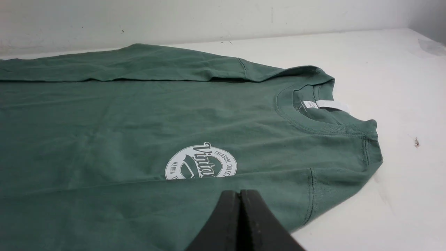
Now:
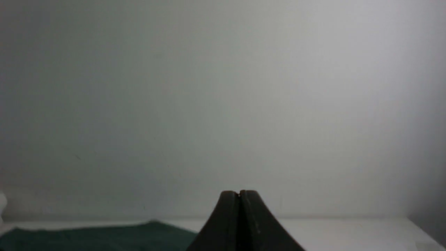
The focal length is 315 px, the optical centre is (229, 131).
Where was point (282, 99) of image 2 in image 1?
out of view
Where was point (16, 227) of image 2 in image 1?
out of view
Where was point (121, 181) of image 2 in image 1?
out of view
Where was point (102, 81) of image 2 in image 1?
out of view
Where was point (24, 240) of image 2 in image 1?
out of view
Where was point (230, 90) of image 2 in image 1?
out of view
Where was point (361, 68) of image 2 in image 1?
out of view
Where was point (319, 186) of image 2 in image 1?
out of view
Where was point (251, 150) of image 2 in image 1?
out of view
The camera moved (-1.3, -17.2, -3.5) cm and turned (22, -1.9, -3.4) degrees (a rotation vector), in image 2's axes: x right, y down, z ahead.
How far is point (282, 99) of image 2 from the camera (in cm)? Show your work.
In image 1: out of view, so can't triangulate
Depth ≈ 73.1 cm
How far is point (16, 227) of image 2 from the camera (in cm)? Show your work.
In image 1: out of view, so can't triangulate
Depth ≈ 76.7 cm
